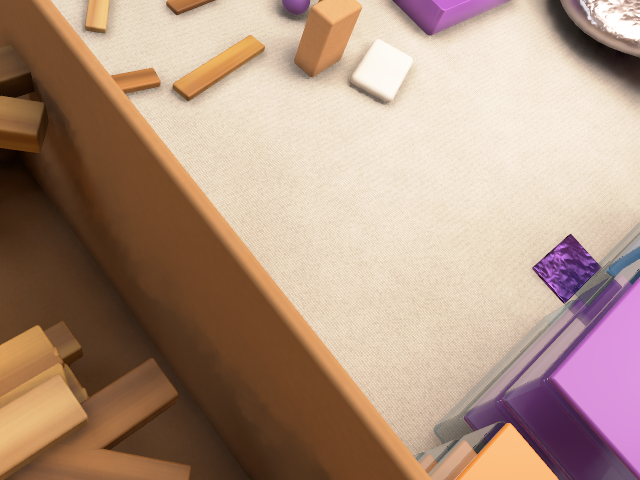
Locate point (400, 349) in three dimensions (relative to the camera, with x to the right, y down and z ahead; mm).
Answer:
(117, 160, 836)

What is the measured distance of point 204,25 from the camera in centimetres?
104.3

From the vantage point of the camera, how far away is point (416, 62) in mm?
1162

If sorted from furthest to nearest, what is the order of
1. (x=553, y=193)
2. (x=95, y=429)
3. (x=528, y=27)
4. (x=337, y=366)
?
1. (x=528, y=27)
2. (x=553, y=193)
3. (x=95, y=429)
4. (x=337, y=366)

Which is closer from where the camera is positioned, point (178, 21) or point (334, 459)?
point (334, 459)

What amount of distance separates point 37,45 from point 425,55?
84.3cm

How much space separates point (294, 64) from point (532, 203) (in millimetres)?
510

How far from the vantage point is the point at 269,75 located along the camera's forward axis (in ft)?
3.374

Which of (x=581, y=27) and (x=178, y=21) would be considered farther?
(x=581, y=27)

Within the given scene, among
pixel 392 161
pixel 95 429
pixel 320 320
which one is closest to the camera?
pixel 95 429

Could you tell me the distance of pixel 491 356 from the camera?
874 millimetres

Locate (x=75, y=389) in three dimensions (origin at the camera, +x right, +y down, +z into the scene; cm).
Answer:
(-21.8, 13.3, 51.0)

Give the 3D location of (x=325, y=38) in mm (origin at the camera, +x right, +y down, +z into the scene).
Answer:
(9, -343, 974)

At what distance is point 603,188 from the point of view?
1.136 m

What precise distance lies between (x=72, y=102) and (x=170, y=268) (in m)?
0.172

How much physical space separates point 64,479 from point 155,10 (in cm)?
83.0

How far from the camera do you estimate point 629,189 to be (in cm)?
115.7

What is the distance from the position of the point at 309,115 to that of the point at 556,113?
1.832ft

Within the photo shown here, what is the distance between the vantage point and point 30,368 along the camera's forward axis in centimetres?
49.7

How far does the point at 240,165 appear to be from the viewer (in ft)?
3.000

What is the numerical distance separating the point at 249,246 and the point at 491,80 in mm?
679

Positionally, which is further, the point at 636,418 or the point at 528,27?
the point at 528,27

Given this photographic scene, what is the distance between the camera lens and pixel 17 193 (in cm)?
78.1
